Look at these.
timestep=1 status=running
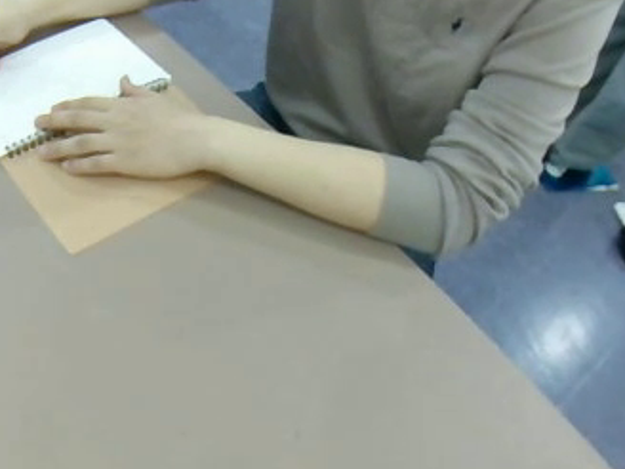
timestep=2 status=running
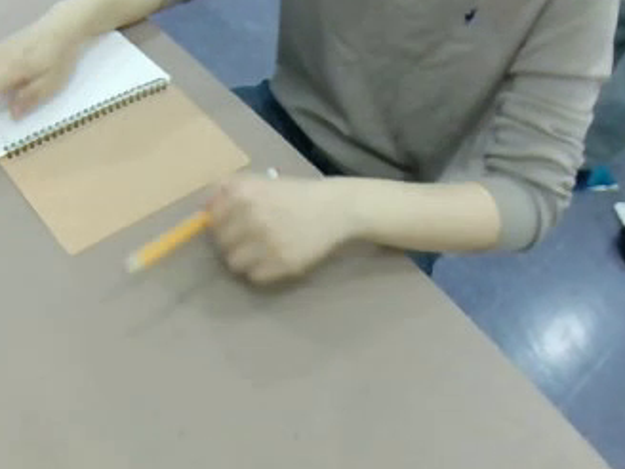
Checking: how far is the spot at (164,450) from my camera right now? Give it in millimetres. 487 mm
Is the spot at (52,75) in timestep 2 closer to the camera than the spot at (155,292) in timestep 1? no
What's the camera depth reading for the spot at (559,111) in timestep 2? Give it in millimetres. 653 mm
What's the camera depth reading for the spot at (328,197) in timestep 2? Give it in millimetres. 576 mm
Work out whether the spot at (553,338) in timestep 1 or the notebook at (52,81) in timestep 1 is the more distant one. the spot at (553,338) in timestep 1
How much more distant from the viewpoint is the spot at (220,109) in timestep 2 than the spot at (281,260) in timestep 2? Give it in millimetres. 173 mm
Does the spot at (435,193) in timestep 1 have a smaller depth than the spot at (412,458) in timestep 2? no
